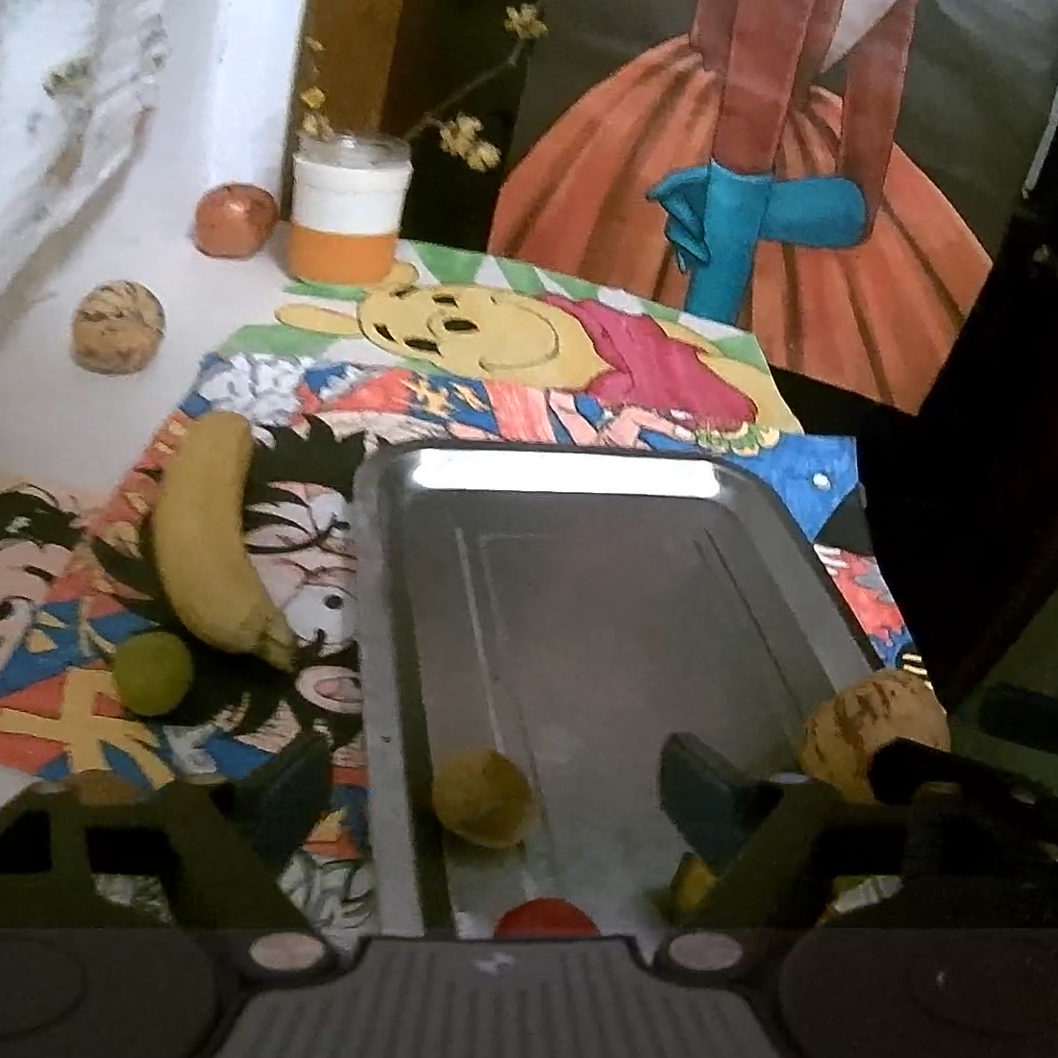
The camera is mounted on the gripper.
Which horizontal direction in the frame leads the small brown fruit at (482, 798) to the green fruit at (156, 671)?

left

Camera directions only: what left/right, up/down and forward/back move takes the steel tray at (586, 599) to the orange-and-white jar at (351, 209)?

13.5 centimetres left; 25.8 centimetres up; 15.7 centimetres forward

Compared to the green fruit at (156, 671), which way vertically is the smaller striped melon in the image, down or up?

up

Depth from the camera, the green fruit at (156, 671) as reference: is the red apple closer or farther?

farther

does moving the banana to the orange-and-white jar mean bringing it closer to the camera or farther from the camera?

farther

